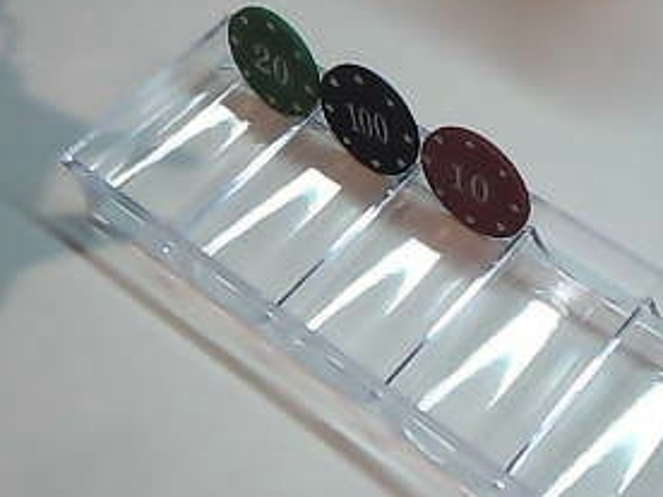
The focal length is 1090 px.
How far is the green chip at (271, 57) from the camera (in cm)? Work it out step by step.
Actual size ≈ 3.8 cm
Opposite edges: (237, 11), (311, 109)
Size in pixels = √((311 - 237)² + (109 - 11)²) = 123 px
Distance from the camera = focal length × actual size / size in pixels = 1090 × 3.8 / 123 = 33.7 cm
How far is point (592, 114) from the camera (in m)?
0.356
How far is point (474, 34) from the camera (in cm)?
37.9
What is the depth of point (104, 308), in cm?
33.1
